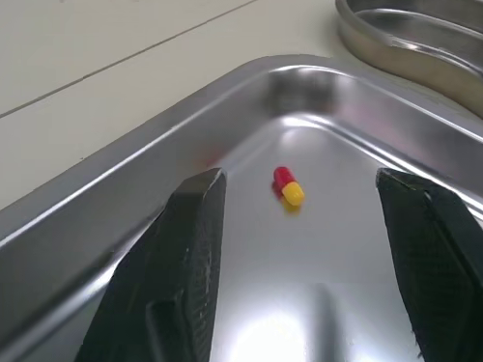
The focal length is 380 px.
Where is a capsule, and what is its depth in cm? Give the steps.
Pixel: (286, 184)
Endpoints: (276, 169), (300, 204)
Size in the image = √((300 - 276)² + (204 - 169)²) = 42 px
Physical size ≈ 1.8 cm
Depth = focal length × physical size / size in the image = 380 × 1.8 / 42 = 16.3 cm
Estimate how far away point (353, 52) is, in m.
0.237
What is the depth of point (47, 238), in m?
0.114
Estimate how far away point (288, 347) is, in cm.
11.7
